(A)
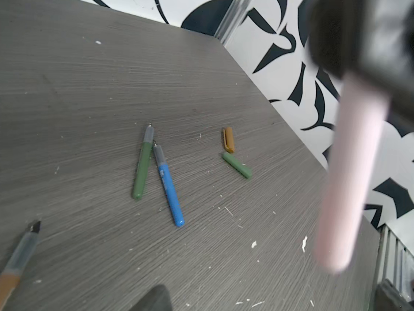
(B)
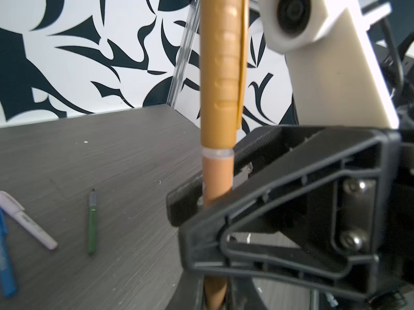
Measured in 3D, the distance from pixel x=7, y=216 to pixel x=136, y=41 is 547 millimetres.
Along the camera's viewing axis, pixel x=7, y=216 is 279 millimetres out.
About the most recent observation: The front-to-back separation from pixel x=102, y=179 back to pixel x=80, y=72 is 107 millimetres.
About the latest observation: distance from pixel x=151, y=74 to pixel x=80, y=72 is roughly 259 millimetres
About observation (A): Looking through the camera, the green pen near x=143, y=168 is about 331 millimetres away.
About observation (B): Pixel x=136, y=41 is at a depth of 583 millimetres.
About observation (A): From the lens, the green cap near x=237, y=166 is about 428 millimetres away.
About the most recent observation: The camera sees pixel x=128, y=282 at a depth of 274 millimetres.
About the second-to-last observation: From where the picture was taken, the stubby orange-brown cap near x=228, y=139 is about 464 millimetres away.
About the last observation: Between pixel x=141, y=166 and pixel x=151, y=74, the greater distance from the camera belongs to pixel x=151, y=74.
